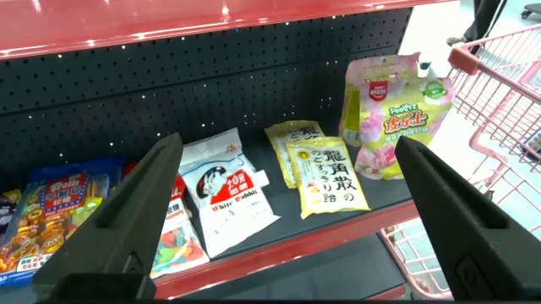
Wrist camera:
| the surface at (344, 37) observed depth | 59.5 cm |
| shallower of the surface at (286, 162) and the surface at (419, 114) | The surface at (419, 114) |
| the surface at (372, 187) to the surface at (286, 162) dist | 18.3 cm |
